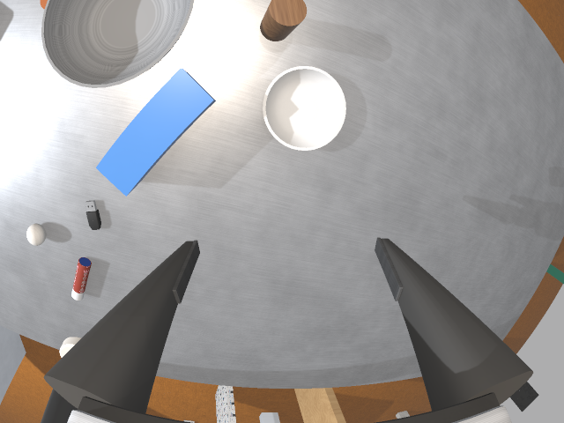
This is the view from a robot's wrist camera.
Question: gripper to the bowl at (304, 107): go left or go right? Tell me briefly.
Answer: From what I can see, right.

Question: need to line up on the bowl at (110, 37), how much each way
In centimetres, please. Answer in a sentence.
Answer: It needs 18.1 centimetres to the left and 12.9 centimetres up.

Question: To point directly at the cylinder, which way does the arm need to shift in the wrist camera view, upward or downward? Tell me briefly.
Answer: In the picture, up.

